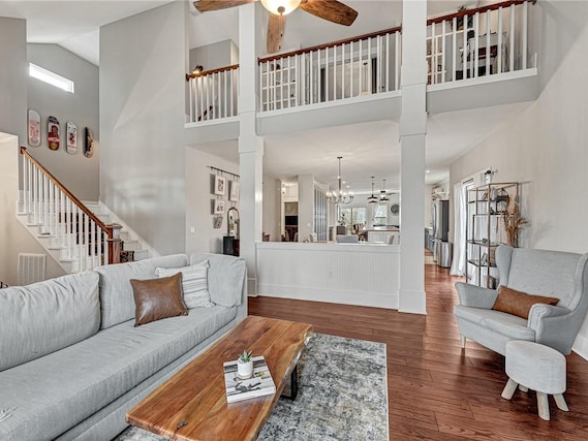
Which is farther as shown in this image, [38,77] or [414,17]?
[38,77]

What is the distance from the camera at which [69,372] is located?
1563 millimetres

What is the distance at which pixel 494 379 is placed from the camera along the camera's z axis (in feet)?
7.73

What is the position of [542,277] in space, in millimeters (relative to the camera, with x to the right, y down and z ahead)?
(2205, 506, 2679)

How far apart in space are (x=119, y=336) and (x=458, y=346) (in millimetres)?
3018

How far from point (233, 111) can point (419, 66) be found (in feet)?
10.4

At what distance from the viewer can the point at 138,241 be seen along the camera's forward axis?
5.49 m

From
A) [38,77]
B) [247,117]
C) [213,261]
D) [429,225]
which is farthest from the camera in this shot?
[429,225]

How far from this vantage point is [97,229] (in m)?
4.40

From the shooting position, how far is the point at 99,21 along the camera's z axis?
5561 millimetres

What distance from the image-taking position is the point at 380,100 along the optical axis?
406 cm

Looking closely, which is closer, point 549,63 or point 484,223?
point 549,63

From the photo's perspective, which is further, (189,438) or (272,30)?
(272,30)

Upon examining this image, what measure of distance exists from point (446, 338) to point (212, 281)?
2506 millimetres

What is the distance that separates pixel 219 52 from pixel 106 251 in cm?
503

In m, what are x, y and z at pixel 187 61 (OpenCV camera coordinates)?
(-1.96, -2.93, 5.33)

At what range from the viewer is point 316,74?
487 cm

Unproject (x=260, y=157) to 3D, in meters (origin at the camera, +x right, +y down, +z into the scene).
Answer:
(-0.56, -1.05, 4.87)

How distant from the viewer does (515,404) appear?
2.06 meters

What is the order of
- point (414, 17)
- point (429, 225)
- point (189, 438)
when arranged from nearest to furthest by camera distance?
point (189, 438) → point (414, 17) → point (429, 225)

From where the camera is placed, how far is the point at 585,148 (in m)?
2.77

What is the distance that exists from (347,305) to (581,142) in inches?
121

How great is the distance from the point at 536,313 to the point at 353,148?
3.88 meters
